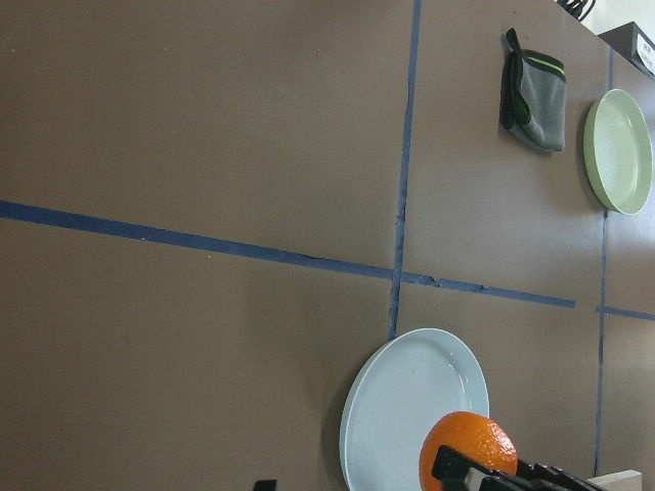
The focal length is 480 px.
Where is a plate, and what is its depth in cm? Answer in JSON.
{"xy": [617, 137], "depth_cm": 72.4}
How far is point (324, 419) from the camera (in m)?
0.404
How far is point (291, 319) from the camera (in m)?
0.390
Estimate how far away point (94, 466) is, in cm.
30.2
